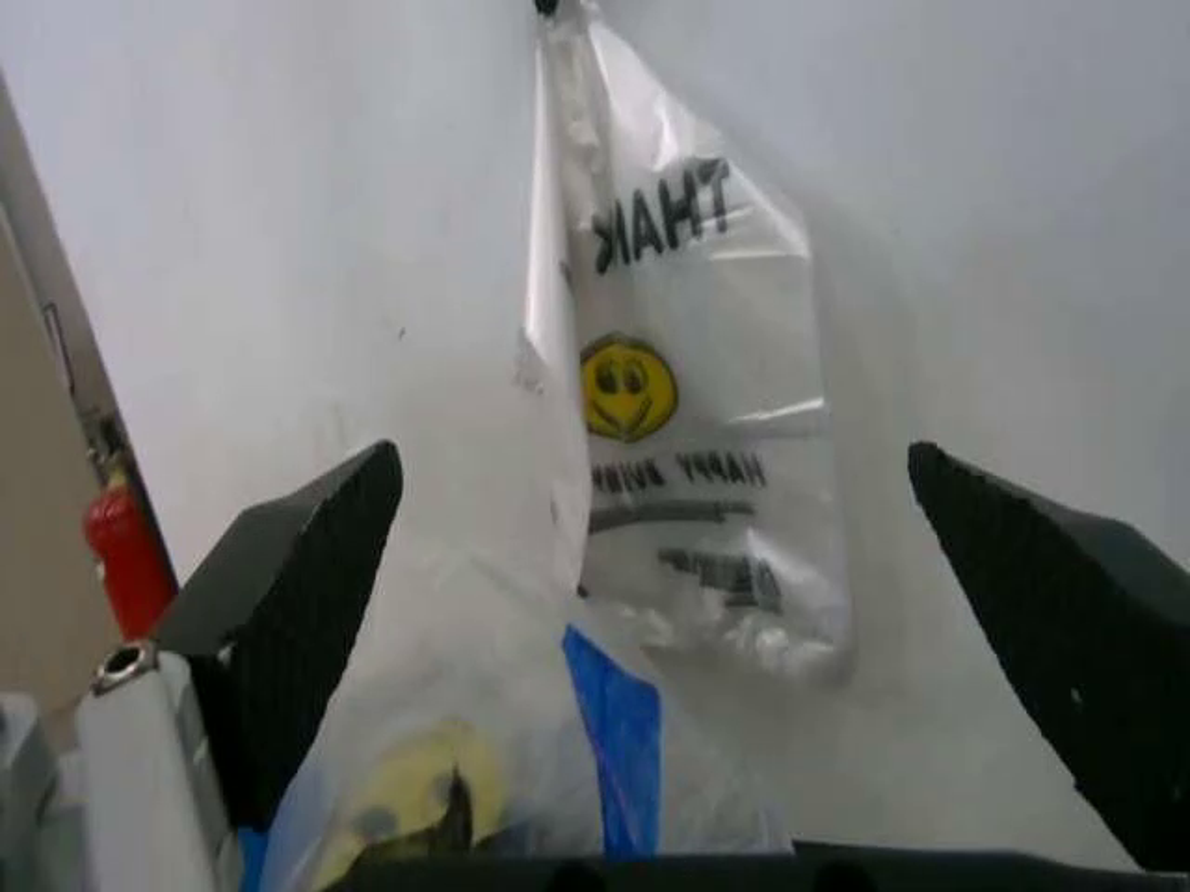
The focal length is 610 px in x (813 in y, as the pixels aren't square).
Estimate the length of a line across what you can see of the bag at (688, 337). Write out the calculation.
Physical span ≈ 16.7 cm
Edge pixels: (545, 355), (814, 323)
Span in the image = √((814 − 545)² + (355 − 323)²) = 271 px
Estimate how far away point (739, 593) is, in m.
0.448
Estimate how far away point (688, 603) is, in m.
0.483
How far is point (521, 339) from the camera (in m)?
0.494
